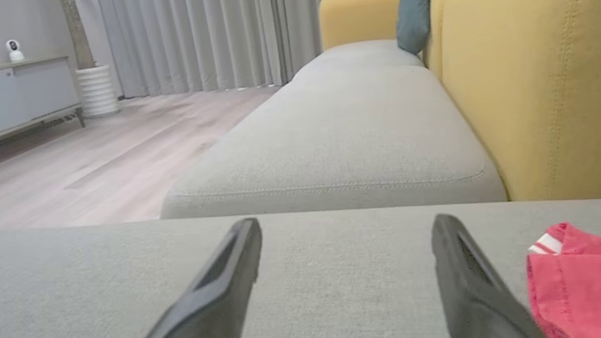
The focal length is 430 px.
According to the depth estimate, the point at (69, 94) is 309 centimeters from the camera.
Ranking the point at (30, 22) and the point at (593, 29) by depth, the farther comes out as the point at (30, 22).
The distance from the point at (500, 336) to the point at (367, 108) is 88 centimeters.
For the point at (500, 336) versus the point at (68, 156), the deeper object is the point at (68, 156).
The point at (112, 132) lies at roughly 293 centimeters from the camera.
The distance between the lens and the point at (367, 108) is 93 centimeters.
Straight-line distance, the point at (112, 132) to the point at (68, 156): 52 centimeters.
